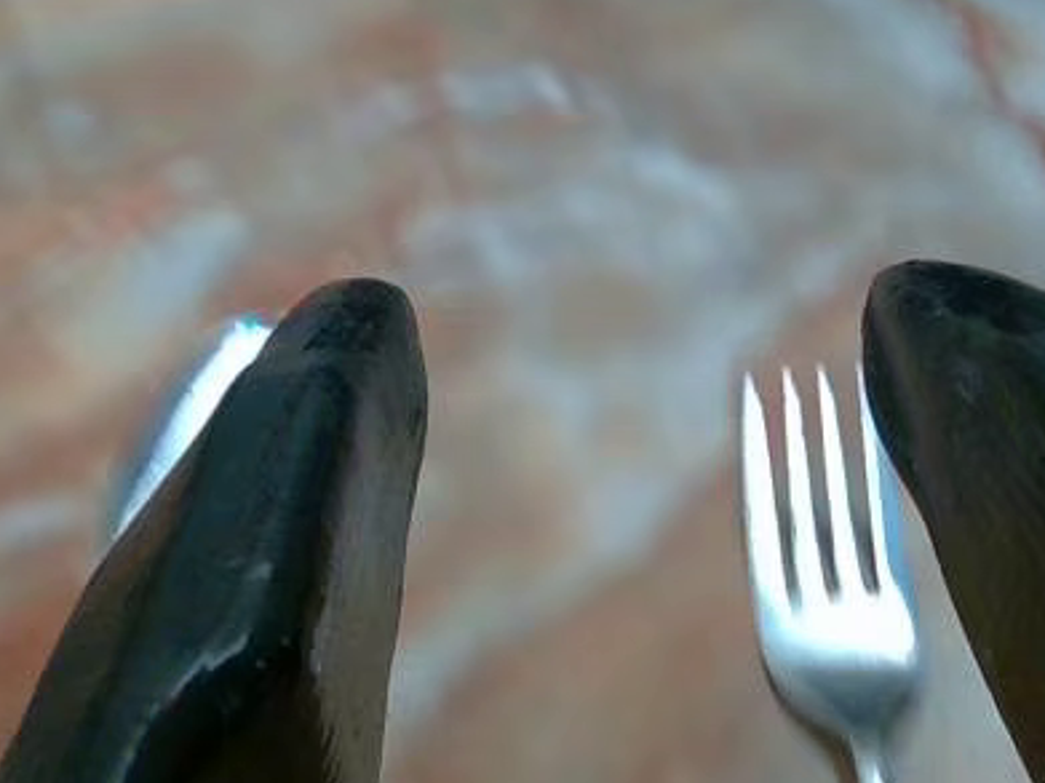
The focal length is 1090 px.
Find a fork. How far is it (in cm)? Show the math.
Position in the image: (840, 645)
Edge pixels: (759, 638), (912, 617)
Size in pixels = √((912 - 759)² + (638 - 617)²) = 154 px
Real size ≈ 2.3 cm
Distance from the camera = focal length · real size / size in pixels = 1090 · 2.3 / 154 = 16.3 cm
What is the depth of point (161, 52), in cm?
36.9
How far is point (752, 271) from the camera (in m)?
0.238
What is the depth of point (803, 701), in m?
0.155
